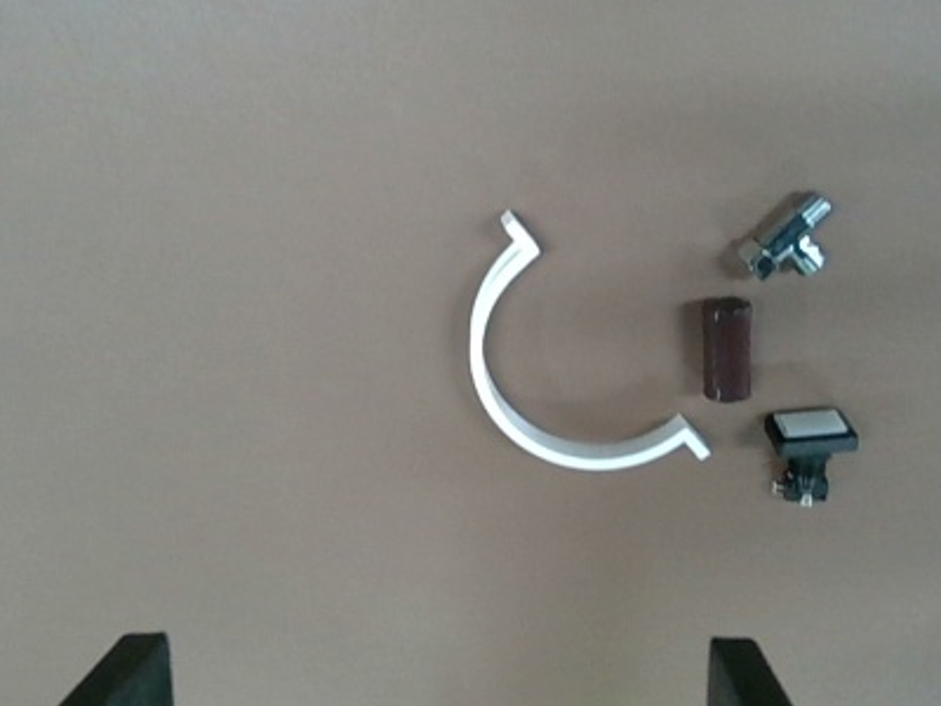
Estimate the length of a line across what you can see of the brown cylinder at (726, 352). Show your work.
Actual size ≈ 6.5 cm
Edge pixels: (726, 297), (726, 401)
Apparent size = 401 - 297 = 104 px
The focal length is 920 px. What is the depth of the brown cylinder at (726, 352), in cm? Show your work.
Depth = focal length · actual size / apparent size = 920 · 6.5 / 104 = 57.5 cm
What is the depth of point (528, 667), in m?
0.660
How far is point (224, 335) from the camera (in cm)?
57.3
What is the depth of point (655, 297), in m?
0.570
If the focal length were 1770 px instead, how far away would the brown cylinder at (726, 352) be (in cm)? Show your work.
Depth = focal length · actual size / apparent size = 1770 · 6.5 / 104 = 110.6 cm
